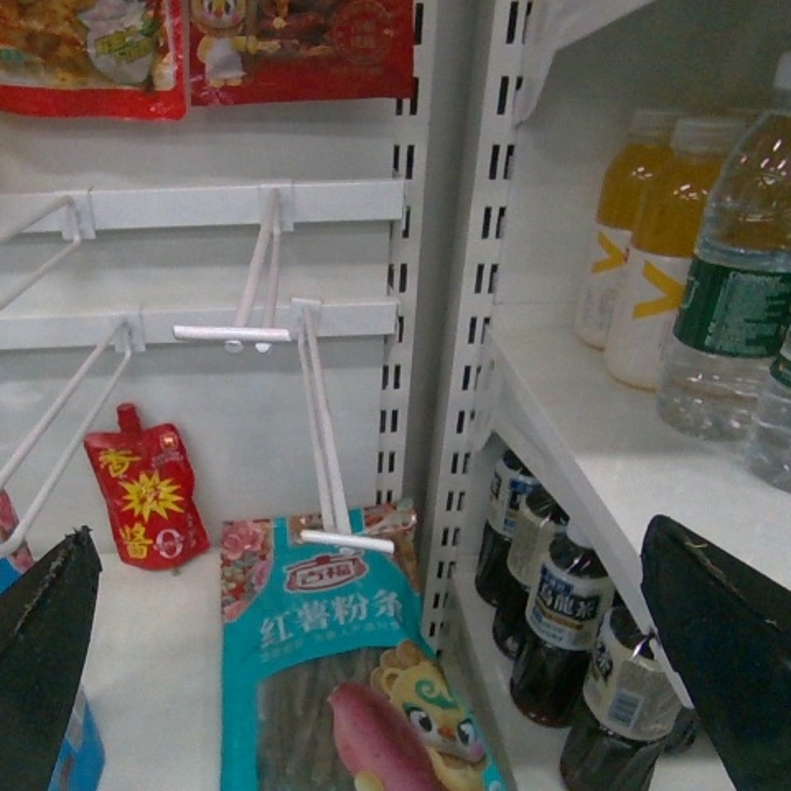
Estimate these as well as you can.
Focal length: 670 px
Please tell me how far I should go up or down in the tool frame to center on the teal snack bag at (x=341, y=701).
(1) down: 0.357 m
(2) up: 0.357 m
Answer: 1
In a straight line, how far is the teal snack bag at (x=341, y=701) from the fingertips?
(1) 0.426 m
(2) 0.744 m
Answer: 1
